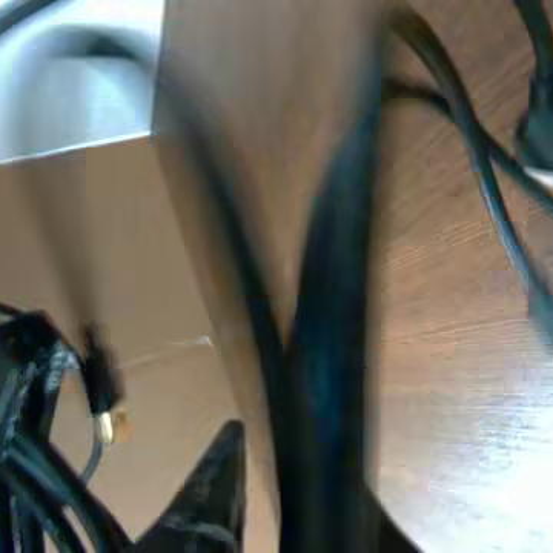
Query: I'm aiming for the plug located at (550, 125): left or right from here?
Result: right
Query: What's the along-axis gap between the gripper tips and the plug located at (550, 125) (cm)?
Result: around 12.9 cm
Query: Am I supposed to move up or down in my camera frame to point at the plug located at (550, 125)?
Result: up
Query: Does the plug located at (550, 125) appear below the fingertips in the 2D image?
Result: no
